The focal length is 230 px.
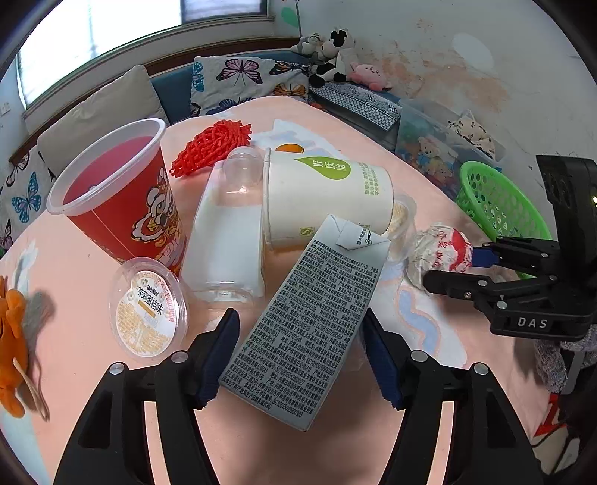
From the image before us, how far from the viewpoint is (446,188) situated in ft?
2.293

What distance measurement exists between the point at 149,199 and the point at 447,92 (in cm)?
114.7

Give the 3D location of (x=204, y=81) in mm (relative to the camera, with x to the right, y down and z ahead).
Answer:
(-406, -750, 731)

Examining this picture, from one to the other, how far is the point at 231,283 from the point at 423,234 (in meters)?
0.146

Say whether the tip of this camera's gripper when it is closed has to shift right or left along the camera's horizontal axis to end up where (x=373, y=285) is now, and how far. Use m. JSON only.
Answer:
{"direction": "right", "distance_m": 0.036}

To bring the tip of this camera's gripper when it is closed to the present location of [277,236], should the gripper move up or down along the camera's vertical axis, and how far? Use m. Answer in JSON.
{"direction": "up", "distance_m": 0.045}

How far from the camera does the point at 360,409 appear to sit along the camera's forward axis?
0.123m

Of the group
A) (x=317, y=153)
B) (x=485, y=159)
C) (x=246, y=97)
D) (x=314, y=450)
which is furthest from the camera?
(x=246, y=97)

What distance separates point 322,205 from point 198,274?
87 mm

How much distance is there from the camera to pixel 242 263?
0.465 feet

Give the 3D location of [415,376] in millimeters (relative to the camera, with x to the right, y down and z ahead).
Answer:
(39, 41, 62)

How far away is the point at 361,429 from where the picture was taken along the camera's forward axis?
4.49 inches

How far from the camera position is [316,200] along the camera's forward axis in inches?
5.05

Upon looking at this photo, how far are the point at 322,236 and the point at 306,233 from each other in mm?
15

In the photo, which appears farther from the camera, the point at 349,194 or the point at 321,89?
the point at 321,89

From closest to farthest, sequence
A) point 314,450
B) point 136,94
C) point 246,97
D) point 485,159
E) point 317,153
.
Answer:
1. point 314,450
2. point 317,153
3. point 485,159
4. point 136,94
5. point 246,97

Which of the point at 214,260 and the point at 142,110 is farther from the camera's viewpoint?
the point at 142,110

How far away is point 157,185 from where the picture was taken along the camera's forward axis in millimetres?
111

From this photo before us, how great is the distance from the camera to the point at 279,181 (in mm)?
127

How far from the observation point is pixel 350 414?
0.121 meters

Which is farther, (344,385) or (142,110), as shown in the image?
(142,110)

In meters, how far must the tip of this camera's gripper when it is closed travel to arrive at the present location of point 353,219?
0.064

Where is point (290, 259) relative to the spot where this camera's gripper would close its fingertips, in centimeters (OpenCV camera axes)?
(-0.6, -3.1, 5.7)

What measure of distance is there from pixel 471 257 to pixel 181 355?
0.665 feet

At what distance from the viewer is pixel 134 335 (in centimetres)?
11.7

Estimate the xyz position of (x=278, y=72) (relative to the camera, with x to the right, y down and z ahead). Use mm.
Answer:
(-94, -878, 852)

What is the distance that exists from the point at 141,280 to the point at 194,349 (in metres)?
0.081
